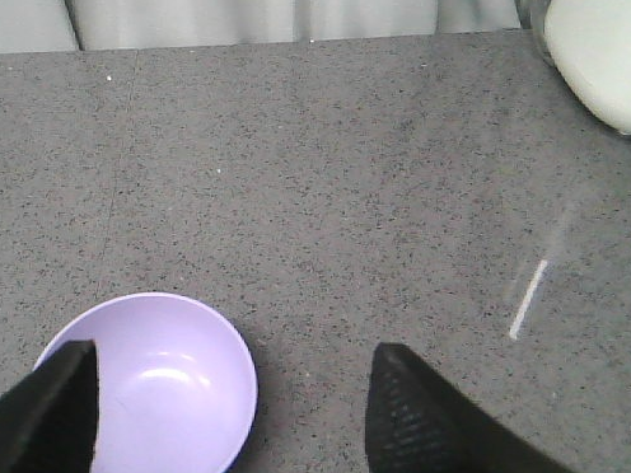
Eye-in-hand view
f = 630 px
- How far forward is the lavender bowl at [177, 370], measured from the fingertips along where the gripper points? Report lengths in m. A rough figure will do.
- about 0.25m
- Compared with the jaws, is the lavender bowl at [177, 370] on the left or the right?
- left
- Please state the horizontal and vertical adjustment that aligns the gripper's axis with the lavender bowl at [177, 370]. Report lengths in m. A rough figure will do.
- 0.04m left, 0.17m down
